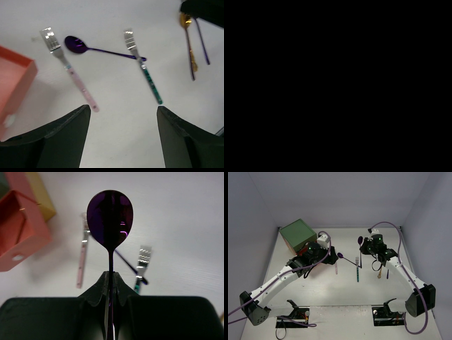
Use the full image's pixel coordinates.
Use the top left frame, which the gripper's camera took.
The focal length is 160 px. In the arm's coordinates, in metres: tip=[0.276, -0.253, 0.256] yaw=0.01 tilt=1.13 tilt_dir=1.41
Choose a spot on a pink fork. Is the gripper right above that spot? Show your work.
Pink fork: at (77, 77)
Where the gripper would land: (91, 118)
Error right in the image ≈ -0.037 m
Error up in the image ≈ 0.091 m
Image right, in the arm's axes = (cos(yaw), sin(yaw)) = (cos(0.01), sin(0.01)) = (1.000, 0.010)
Image up, in the arm's axes = (-sin(yaw), cos(yaw)) = (-0.010, 1.000)
Move = error right × image right + error up × image up = -0.037 × (1.000, 0.010) + 0.091 × (-0.010, 1.000) = (-0.038, 0.091) m
Goal = tip + move = (0.276, -0.253) + (-0.038, 0.091) = (0.238, -0.162) m
Distance to move = √((-0.038)² + 0.091²) = 0.099 m
Lined up (within 0.02 m)? 0.099 ≥ 0.02, so no
